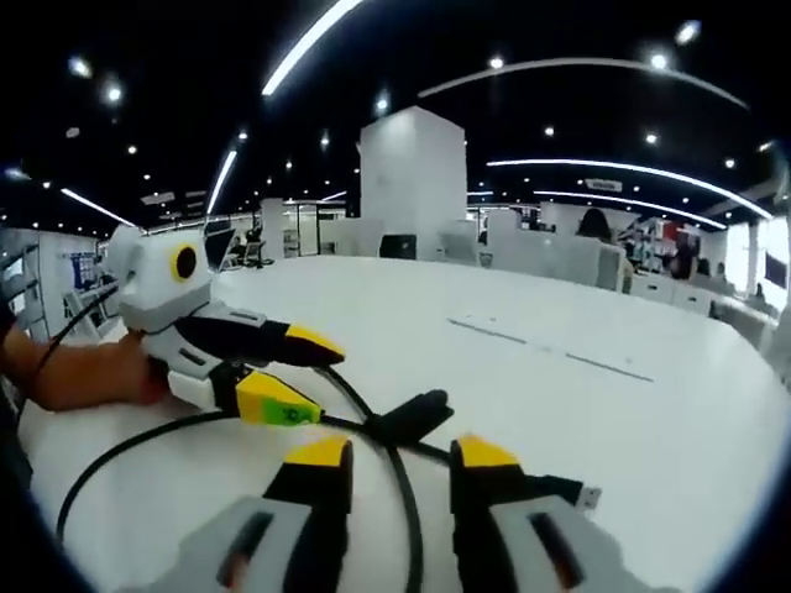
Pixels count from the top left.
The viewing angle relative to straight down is 76°.
